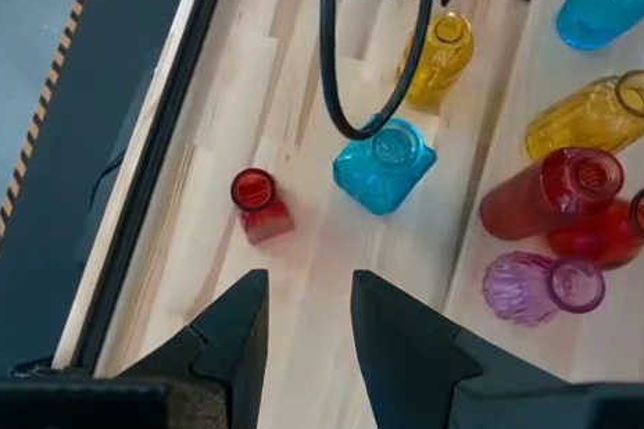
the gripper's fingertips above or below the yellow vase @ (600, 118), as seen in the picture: below
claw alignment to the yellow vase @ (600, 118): 23.2 cm to the right, 0.8 cm up
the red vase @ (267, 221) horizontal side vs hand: left
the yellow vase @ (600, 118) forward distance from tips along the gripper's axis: 24.1 cm
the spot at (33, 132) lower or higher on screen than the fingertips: higher
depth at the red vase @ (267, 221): 40.4 cm
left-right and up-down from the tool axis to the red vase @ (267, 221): 1.8 cm to the left, 9.0 cm down
